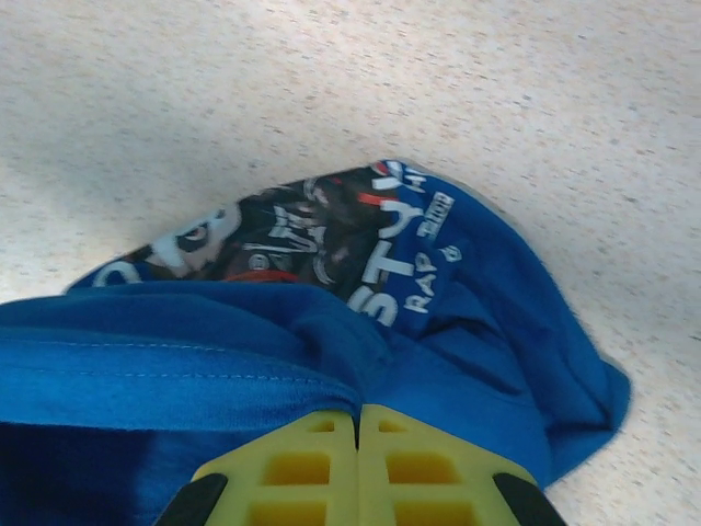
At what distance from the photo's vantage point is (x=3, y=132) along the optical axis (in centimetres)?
37.1

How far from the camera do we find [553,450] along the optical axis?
0.256m

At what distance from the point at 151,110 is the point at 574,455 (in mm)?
405

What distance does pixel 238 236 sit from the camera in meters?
0.281

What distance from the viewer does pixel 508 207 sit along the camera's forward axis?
0.314 metres

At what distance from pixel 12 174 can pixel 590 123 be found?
1.548 feet

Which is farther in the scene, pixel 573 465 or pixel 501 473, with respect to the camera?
pixel 573 465

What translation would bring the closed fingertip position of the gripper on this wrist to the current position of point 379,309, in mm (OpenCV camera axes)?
(15, -9, 168)

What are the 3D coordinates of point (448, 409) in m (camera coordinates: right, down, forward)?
(0.047, 0.070, 0.210)

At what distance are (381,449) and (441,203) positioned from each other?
9.97 inches

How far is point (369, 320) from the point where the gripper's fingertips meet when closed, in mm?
160

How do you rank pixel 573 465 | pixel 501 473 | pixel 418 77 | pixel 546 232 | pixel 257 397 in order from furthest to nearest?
pixel 418 77 → pixel 546 232 → pixel 573 465 → pixel 257 397 → pixel 501 473

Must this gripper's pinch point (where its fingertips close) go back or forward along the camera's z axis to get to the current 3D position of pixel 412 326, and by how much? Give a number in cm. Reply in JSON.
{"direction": "forward", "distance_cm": 16.2}

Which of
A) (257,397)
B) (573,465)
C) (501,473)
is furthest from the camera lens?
(573,465)

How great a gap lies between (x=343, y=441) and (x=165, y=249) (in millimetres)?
237

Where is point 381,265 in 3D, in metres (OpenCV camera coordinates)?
(0.019, -0.001, 0.269)

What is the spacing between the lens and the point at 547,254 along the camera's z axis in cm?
30.4

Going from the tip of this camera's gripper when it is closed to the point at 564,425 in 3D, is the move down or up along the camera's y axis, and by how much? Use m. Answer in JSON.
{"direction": "down", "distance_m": 0.064}

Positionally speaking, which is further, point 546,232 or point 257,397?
point 546,232

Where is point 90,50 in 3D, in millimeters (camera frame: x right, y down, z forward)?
(-235, -194, 381)

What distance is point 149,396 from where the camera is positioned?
0.305 ft

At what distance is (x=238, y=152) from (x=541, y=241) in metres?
0.242

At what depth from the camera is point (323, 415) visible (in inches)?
3.27

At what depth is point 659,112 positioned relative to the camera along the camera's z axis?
0.318 m

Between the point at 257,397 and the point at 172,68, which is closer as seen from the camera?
the point at 257,397

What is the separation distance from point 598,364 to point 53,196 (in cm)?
43.1

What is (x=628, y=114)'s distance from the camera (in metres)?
0.320
